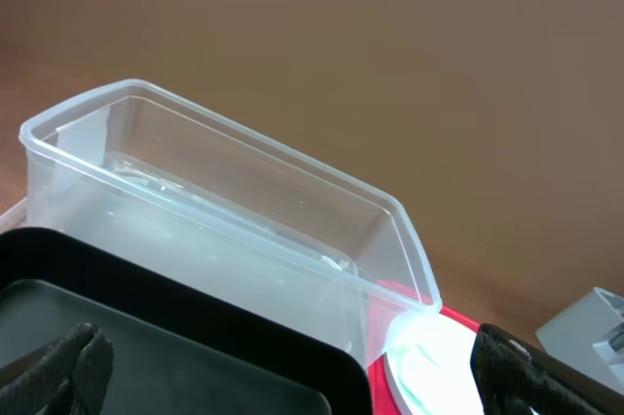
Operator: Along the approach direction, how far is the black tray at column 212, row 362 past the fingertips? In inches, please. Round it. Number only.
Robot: 5
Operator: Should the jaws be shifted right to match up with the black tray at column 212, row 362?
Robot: No
